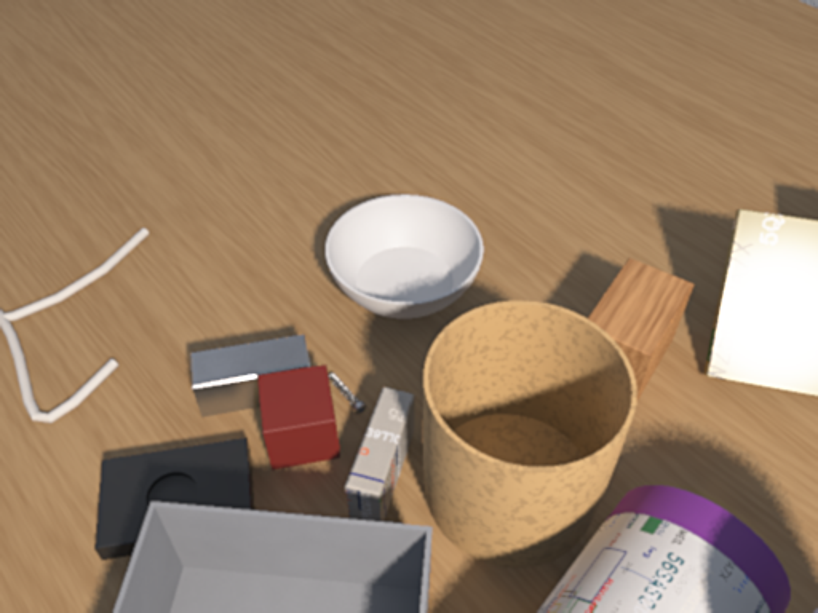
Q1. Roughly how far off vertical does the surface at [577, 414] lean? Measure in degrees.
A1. approx. 2°

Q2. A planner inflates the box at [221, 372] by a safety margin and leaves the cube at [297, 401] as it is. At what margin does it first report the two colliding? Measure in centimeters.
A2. approx. 0.4 cm

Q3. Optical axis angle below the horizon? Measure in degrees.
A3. approx. 48°

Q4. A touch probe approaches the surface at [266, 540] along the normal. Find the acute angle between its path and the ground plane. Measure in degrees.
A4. approx. 0°

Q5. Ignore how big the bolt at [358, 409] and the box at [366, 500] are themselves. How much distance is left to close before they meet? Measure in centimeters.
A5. approx. 1.2 cm

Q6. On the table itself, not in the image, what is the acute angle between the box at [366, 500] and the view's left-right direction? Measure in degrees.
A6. approx. 74°

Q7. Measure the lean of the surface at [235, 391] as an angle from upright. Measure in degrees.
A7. approx. 0°

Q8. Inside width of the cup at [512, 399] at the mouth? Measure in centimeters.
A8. approx. 7.4 cm

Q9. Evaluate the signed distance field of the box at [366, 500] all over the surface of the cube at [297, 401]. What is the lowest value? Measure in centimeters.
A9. approx. 1.4 cm

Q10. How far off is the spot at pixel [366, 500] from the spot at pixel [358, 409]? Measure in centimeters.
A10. approx. 5.9 cm

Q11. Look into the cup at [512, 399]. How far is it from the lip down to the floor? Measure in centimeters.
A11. approx. 7.5 cm

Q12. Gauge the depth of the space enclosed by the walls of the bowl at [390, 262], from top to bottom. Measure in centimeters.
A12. approx. 2.5 cm

